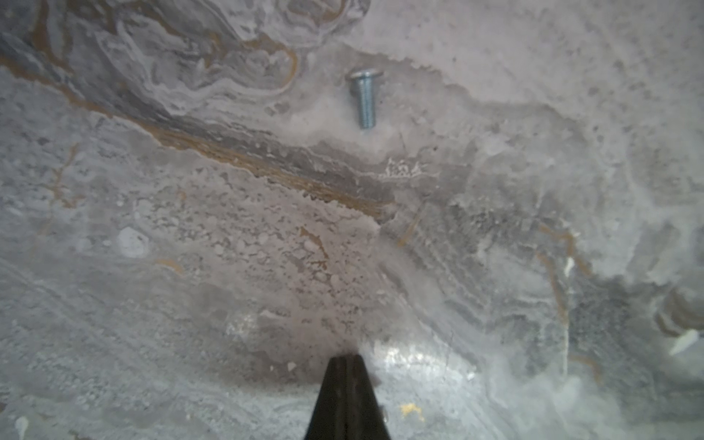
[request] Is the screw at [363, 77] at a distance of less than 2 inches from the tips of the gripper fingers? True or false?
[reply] False
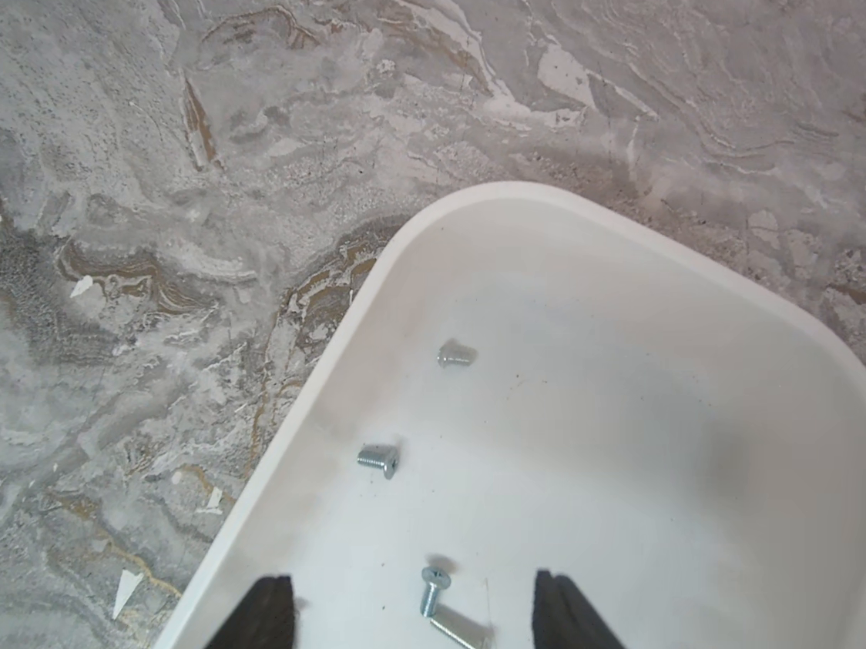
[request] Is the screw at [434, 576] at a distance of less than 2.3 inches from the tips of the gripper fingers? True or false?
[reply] False
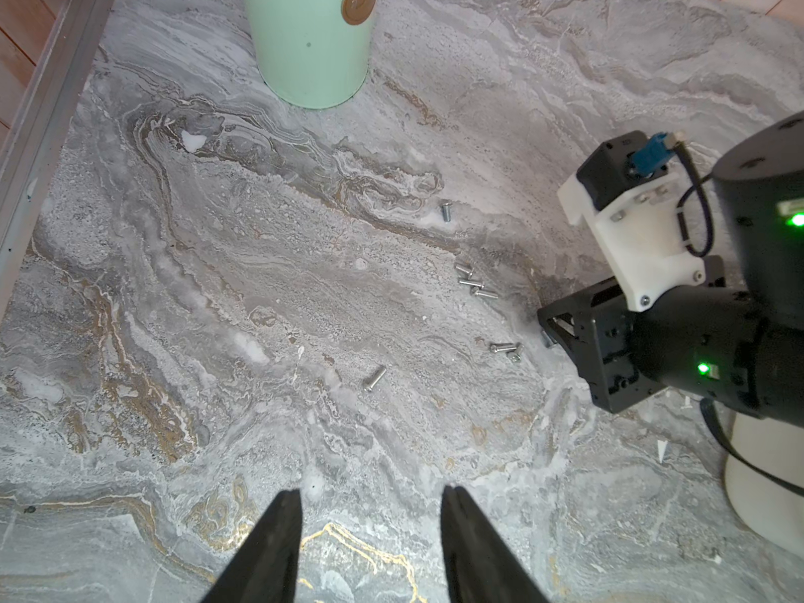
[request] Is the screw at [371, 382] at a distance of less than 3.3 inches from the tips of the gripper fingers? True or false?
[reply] False
